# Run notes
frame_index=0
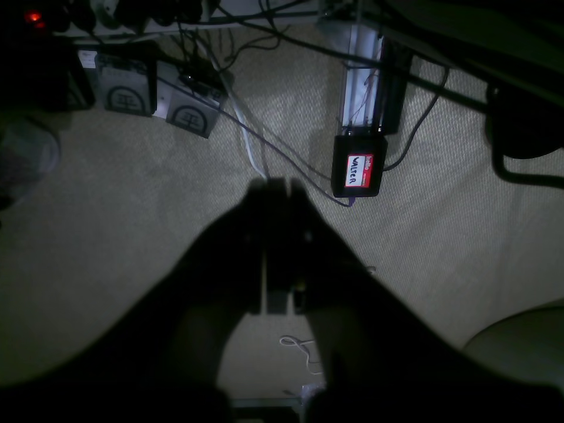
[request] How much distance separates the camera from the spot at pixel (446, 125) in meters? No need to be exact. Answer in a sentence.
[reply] From where the picture was taken, the spot at pixel (446, 125) is about 0.36m away.
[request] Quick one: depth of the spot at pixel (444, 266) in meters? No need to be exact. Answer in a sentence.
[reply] From the viewpoint of this photo, the spot at pixel (444, 266) is 0.46m away.
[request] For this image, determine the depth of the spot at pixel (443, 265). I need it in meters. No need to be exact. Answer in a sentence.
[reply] As far as I can tell, the spot at pixel (443, 265) is 0.46m from the camera.
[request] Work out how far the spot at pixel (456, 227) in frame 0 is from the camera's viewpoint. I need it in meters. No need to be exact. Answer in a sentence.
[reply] As far as I can tell, the spot at pixel (456, 227) in frame 0 is 0.43m from the camera.
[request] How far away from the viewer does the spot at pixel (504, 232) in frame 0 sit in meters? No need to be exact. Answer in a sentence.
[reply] The spot at pixel (504, 232) in frame 0 appears at a camera distance of 0.43m.
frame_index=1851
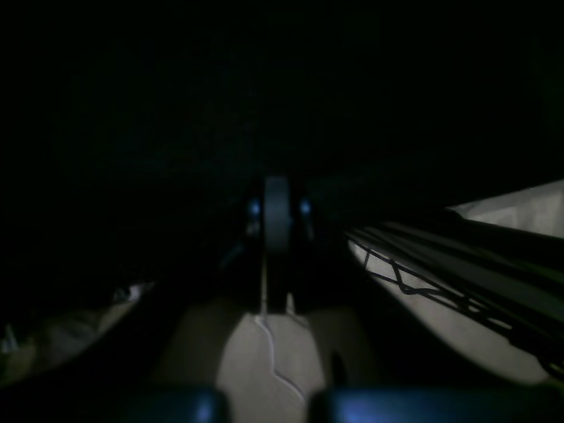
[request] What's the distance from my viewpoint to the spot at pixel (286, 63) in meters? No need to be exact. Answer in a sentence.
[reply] Relative to the camera, the spot at pixel (286, 63) sits at a depth of 0.13m.
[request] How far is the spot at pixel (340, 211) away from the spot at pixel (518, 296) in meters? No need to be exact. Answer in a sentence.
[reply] The actual distance between the spot at pixel (340, 211) and the spot at pixel (518, 296) is close to 0.21m.
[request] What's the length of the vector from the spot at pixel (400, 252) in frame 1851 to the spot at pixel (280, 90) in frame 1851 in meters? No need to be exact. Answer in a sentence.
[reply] From the spot at pixel (400, 252) in frame 1851 to the spot at pixel (280, 90) in frame 1851 it is 0.31m.
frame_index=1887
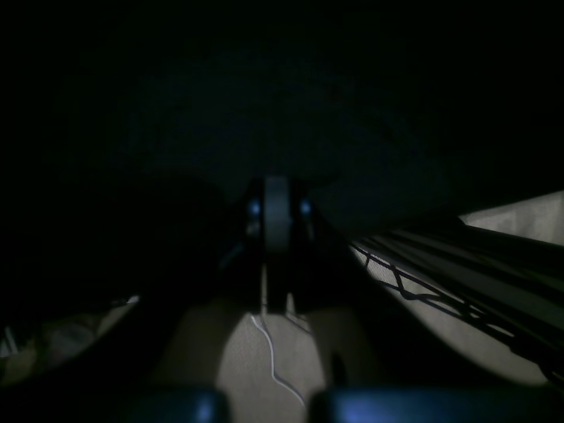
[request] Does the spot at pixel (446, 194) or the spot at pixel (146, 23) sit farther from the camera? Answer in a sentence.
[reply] Between the spot at pixel (446, 194) and the spot at pixel (146, 23), the object deeper in the scene is the spot at pixel (446, 194).
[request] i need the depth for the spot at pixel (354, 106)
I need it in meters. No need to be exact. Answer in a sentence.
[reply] The distance between the lens and the spot at pixel (354, 106) is 0.14m.
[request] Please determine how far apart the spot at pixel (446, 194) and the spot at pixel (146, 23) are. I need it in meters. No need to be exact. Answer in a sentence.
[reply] The Euclidean distance from the spot at pixel (446, 194) to the spot at pixel (146, 23) measures 0.15m.
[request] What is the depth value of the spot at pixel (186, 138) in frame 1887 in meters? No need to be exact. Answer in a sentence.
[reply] The spot at pixel (186, 138) in frame 1887 is at a depth of 0.13m.
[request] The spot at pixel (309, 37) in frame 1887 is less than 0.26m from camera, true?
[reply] yes
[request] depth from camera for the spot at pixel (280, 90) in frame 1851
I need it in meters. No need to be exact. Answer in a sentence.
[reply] The spot at pixel (280, 90) in frame 1851 sits 0.13m from the camera.
